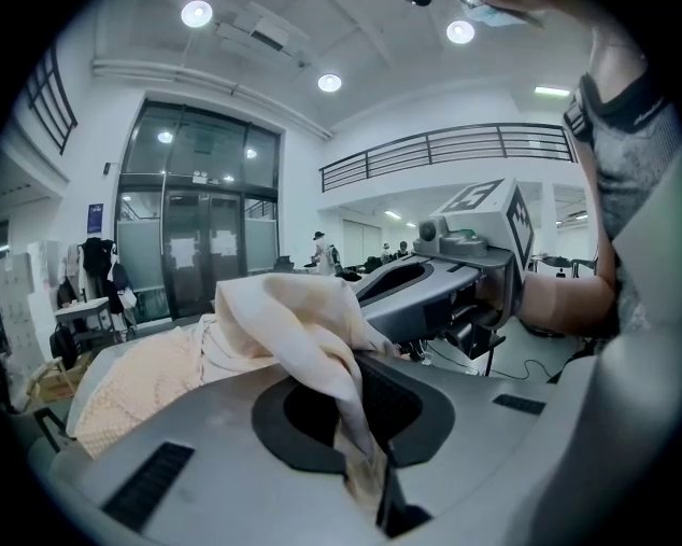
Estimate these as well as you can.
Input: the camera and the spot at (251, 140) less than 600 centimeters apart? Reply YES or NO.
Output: YES
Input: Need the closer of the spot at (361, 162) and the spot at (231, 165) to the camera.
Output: spot at (231, 165)
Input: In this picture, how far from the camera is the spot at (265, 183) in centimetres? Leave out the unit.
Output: 368
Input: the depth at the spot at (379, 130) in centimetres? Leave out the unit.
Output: 326
